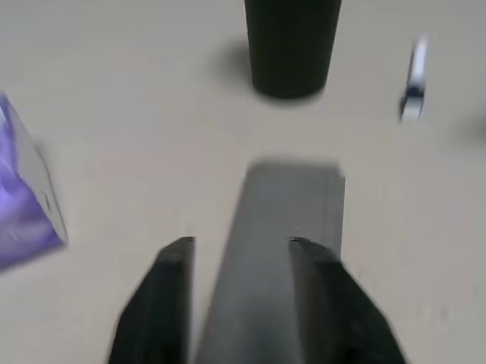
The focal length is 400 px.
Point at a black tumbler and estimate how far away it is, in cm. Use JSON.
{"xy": [292, 18], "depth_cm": 25.9}
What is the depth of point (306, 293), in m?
0.11
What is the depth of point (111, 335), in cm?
20.6
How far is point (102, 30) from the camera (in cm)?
43.7
